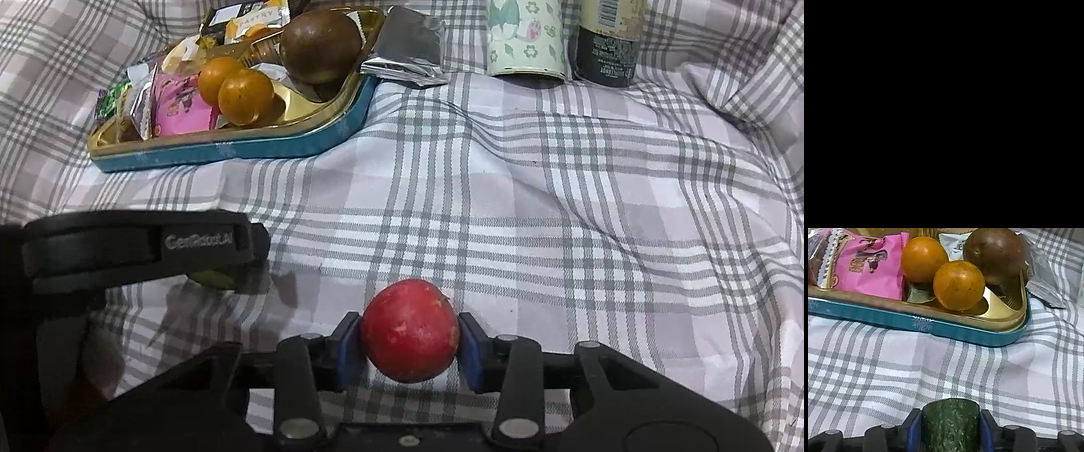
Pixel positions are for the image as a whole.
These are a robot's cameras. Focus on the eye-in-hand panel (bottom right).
Find the depth of the gold snack tin located at (881, 316).

Approximately 19.4 centimetres

Find the depth of the brown round fruit located at (994, 252).

Approximately 21.3 centimetres

Find the depth of the spot at pixel (1052, 276).

Approximately 28.4 centimetres

Find the depth of the dark green cucumber chunk located at (951, 429).

Approximately 12.7 centimetres

Find the depth of the spot at pixel (1061, 398).

Approximately 19.5 centimetres

Find the depth of the spot at pixel (848, 311).

Approximately 19.4 centimetres

